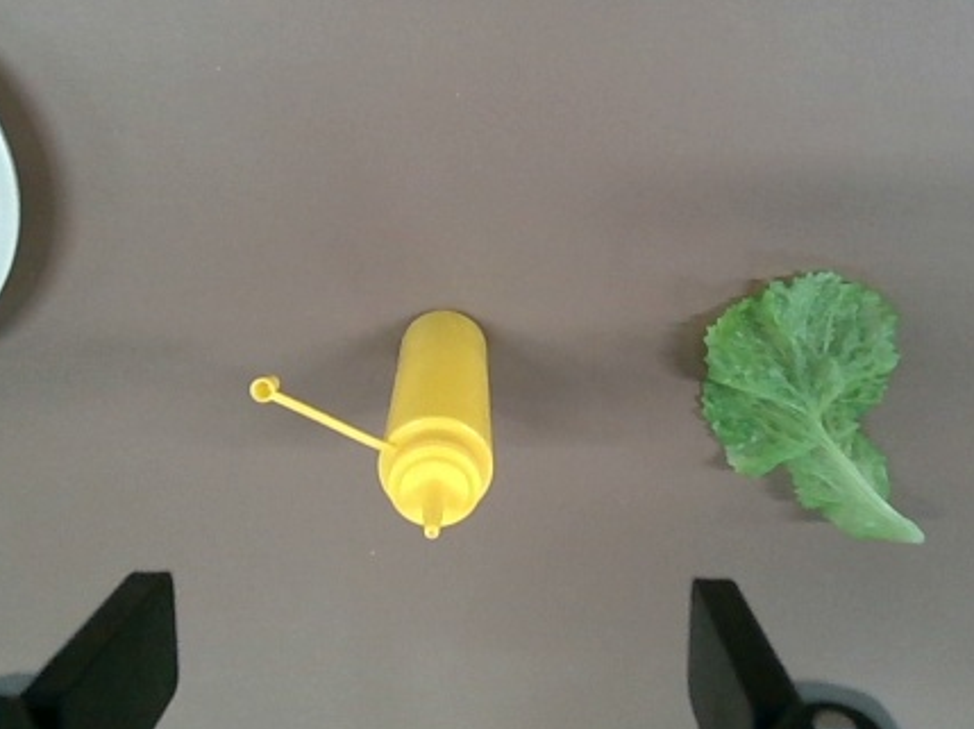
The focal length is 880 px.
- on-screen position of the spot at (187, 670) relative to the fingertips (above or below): below
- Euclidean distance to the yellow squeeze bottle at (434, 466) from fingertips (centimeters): 18.3
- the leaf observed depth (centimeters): 47.8
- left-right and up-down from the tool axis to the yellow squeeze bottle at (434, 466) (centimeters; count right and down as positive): -1.3, 3.5
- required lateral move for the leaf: right
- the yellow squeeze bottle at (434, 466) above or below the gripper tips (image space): above
